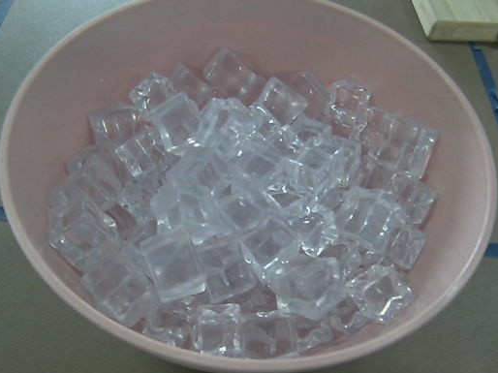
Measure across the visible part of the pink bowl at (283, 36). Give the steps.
Real size ≈ 20.0 cm
Opposite edges: (0, 187), (495, 187)
Size in pixels = 495 - 0 = 495 px
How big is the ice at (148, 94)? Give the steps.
Real size ≈ 2.3 cm
Opposite edges: (135, 105), (169, 80)
Size in pixels = √((169 - 135)² + (105 - 80)²) = 42 px
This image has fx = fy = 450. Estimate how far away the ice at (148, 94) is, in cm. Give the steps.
Depth = focal length × real size / size in pixels = 450 × 2.3 / 42 = 24.6 cm
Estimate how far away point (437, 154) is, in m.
0.222
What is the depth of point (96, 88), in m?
0.231
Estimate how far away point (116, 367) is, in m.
0.230
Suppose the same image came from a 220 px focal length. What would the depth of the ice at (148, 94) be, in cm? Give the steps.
Depth = focal length × real size / size in pixels = 220 × 2.3 / 42 = 12.0 cm
